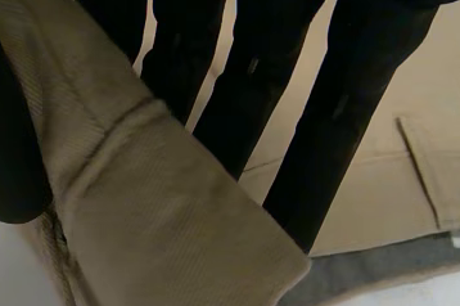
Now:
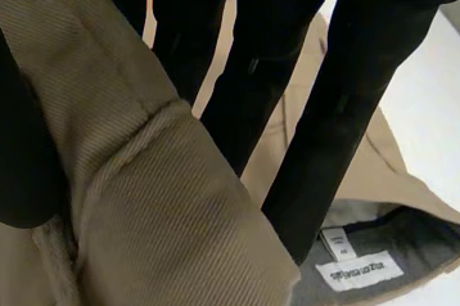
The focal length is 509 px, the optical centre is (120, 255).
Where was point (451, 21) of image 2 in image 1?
out of view
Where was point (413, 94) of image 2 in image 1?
out of view
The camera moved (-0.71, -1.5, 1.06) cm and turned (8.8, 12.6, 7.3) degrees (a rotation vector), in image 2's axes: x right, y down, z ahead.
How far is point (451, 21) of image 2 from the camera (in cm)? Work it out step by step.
In image 1: out of view, so can't triangulate
Depth ≈ 60.9 cm
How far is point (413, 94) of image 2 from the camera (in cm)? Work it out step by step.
In image 1: out of view, so can't triangulate
Depth ≈ 44.0 cm
